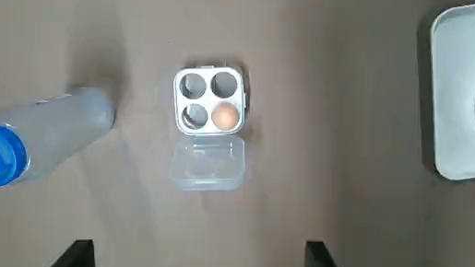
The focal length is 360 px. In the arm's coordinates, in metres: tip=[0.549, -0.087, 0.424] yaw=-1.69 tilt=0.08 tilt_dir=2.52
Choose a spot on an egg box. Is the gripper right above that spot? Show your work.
Egg box: at (209, 99)
Spot straight below the gripper: (230, 112)
Gap right in the picture ≈ -0.032 m
Gap up in the picture ≈ 0.017 m
Picture right, in the arm's axes = (cos(yaw), sin(yaw)) = (cos(-1.69), sin(-1.69)) = (-0.119, -0.993)
Picture up, in the arm's axes = (-sin(yaw), cos(yaw)) = (0.993, -0.119)
Move = gap right · picture right + gap up · picture up = -0.032 · (-0.119, -0.993) + 0.017 · (0.993, -0.119) = (0.021, 0.030) m
Target = tip + move = (0.549, -0.087) + (0.021, 0.030) = (0.570, -0.057) m
Length of the move = √(0.021² + 0.030²) = 0.037 m
Lined up (within 0.02 m)? 0.037 ≥ 0.02, so no
